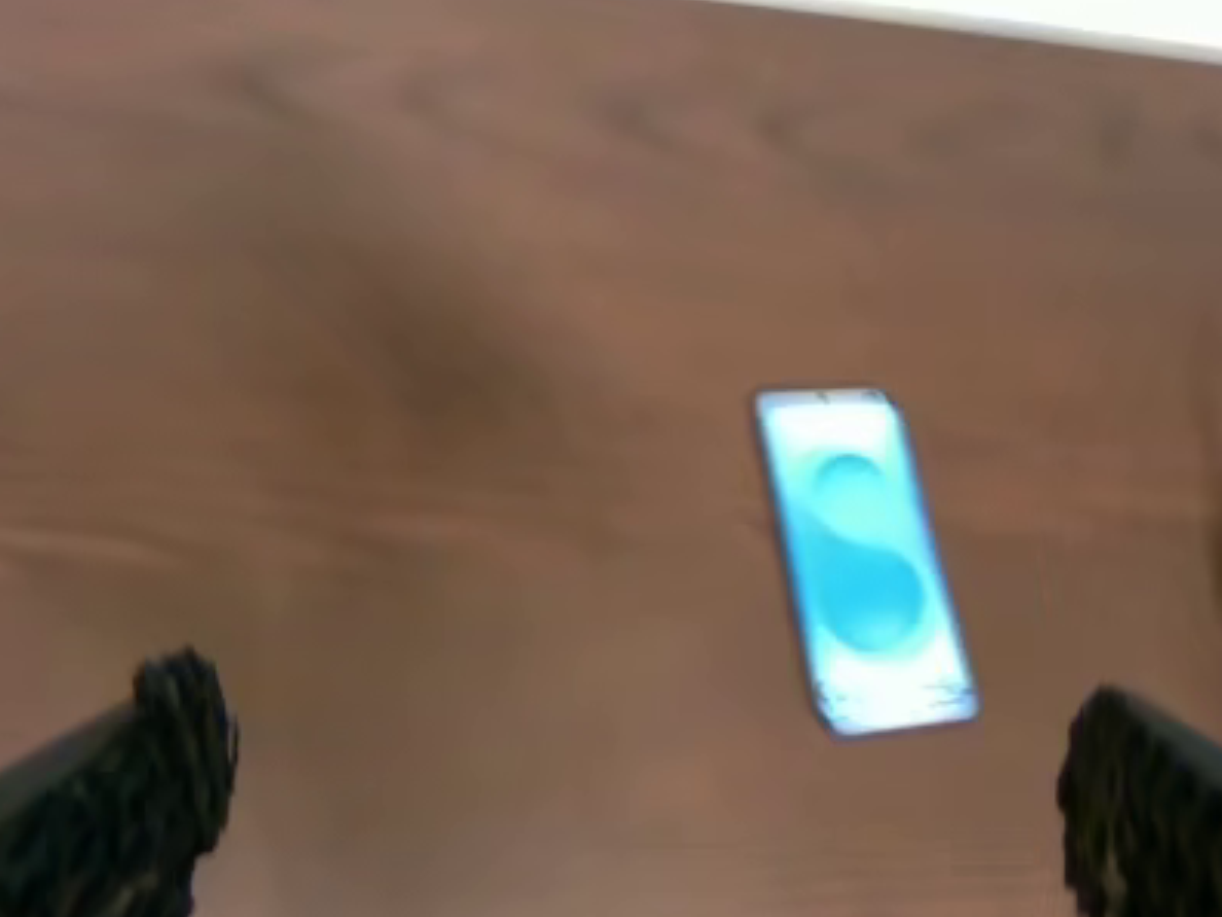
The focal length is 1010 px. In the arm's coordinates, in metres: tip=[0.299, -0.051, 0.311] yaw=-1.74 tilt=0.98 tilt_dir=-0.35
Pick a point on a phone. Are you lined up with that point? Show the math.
Phone: pixel (865, 560)
Going straight down, the gripper lands at: (415, 882)
Error right in the picture ≈ 0.189 m
Error up in the picture ≈ 0.140 m
Picture right, in the arm's axes = (cos(yaw), sin(yaw)) = (cos(-1.74), sin(-1.74)) = (-0.168, -0.986)
Picture up, in the arm's axes = (-sin(yaw), cos(yaw)) = (0.986, -0.168)
Move = error right × picture right + error up × picture up = 0.189 × (-0.168, -0.986) + 0.140 × (0.986, -0.168) = (0.106, -0.210) m
Goal = tip + move = (0.299, -0.051) + (0.106, -0.210) = (0.405, -0.261) m
Length of the move = √(0.106² + (-0.210)²) = 0.235 m
Lined up (within 0.02 m)? 0.235 ≥ 0.02, so no
